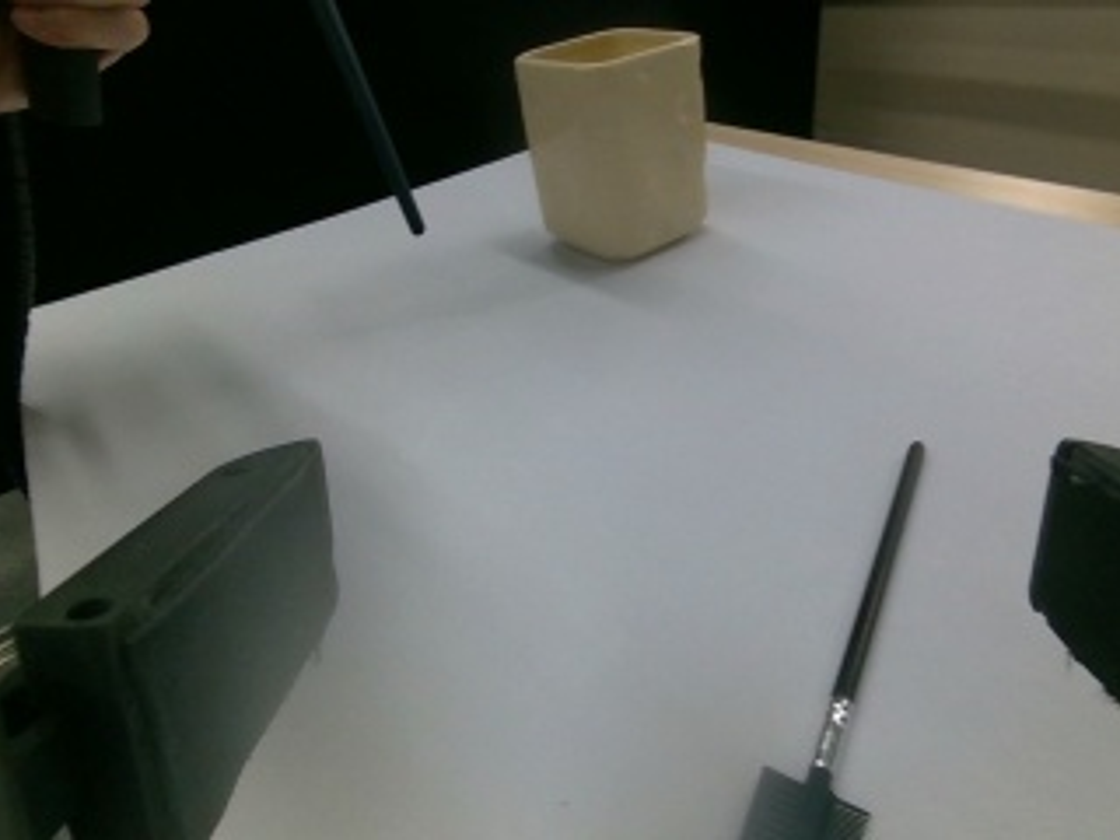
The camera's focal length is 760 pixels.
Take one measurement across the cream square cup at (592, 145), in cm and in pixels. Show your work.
True size ≈ 9.9 cm
Edges: (529, 151), (704, 136)
Size in pixels = √((704 − 529)² + (151 − 136)²) = 176 px
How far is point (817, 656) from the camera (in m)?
0.210
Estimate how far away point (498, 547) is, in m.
0.262
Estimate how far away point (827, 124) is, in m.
1.654
